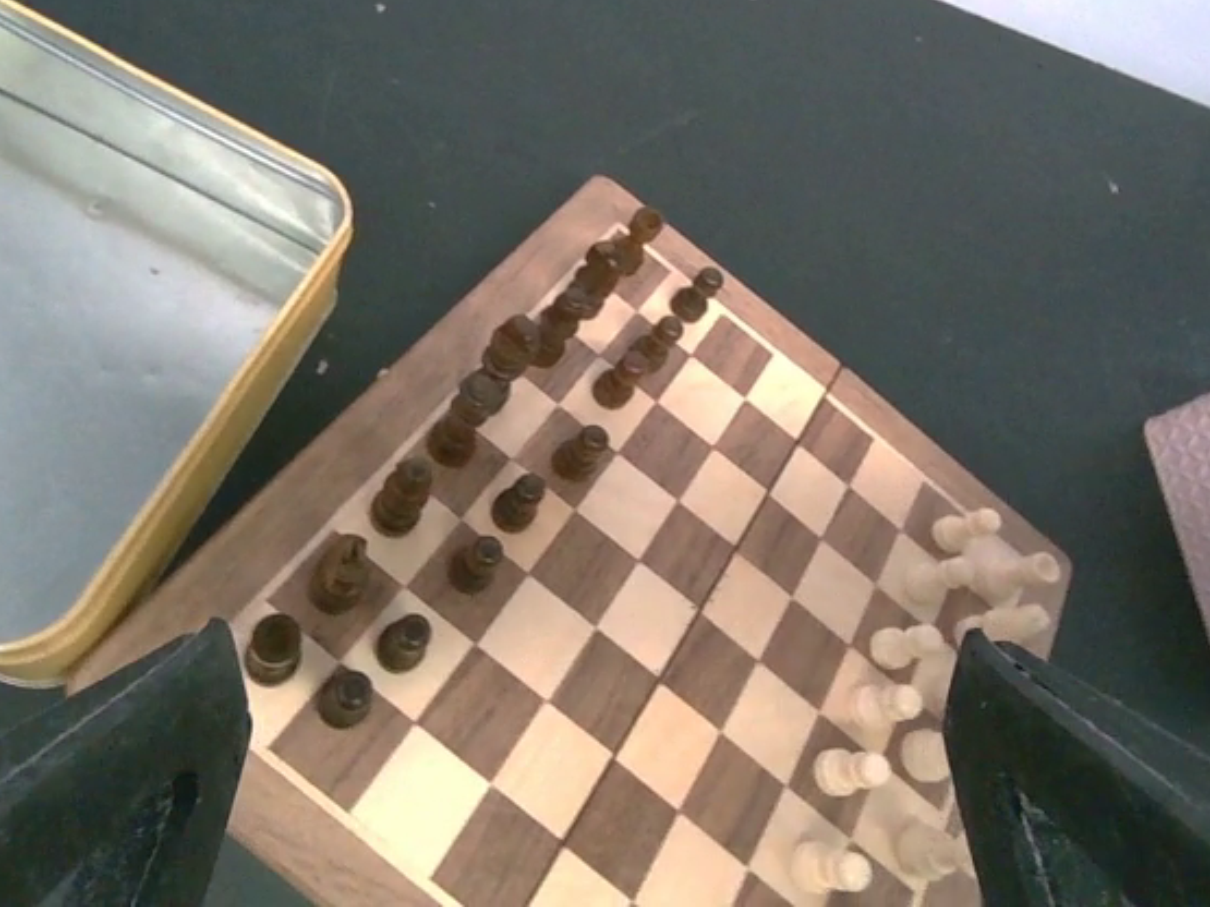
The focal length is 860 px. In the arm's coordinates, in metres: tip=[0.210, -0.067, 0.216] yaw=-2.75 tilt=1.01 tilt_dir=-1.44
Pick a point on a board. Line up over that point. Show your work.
Board: pixel (607, 731)
Where the gripper would land: (357, 792)
Error right in the image ≈ 0.078 m
Error up in the image ≈ 0.022 m
Image right, in the arm's axes = (cos(yaw), sin(yaw)) = (cos(-2.75), sin(-2.75)) = (-0.924, -0.382)
Image up, in the arm's axes = (-sin(yaw), cos(yaw)) = (0.382, -0.924)
Move = error right × image right + error up × image up = 0.078 × (-0.924, -0.382) + 0.022 × (0.382, -0.924) = (-0.064, -0.050) m
Target = tip + move = (0.210, -0.067) + (-0.064, -0.050) = (0.146, -0.117) m
Length of the move = √((-0.064)² + (-0.050)²) = 0.081 m
Lined up to begin with (within 0.02 m)? 0.081 ≥ 0.02, so no
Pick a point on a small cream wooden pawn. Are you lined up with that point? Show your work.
Small cream wooden pawn: pixel (820, 868)
Where the gripper would land: (357, 792)
Error right in the image ≈ 0.147 m
Error up in the image ≈ -0.018 m
Image right, in the arm's axes = (cos(yaw), sin(yaw)) = (cos(-2.75), sin(-2.75)) = (-0.924, -0.382)
Image up, in the arm's axes = (-sin(yaw), cos(yaw)) = (0.382, -0.924)
Move = error right × image right + error up × image up = 0.147 × (-0.924, -0.382) + (-0.018) × (0.382, -0.924) = (-0.143, -0.040) m
Target = tip + move = (0.210, -0.067) + (-0.143, -0.040) = (0.067, -0.107) m
Length of the move = √((-0.143)² + (-0.040)²) = 0.148 m
Lined up (within 0.02 m)? 0.148 ≥ 0.02, so no
